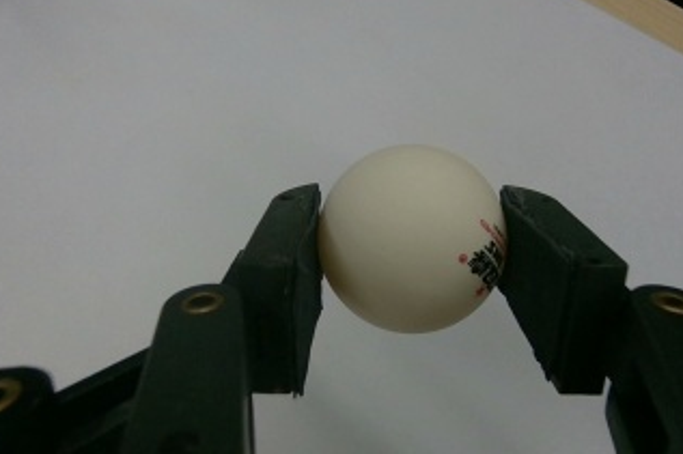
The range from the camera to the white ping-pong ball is 8 cm.
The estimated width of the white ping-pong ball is 4 cm.
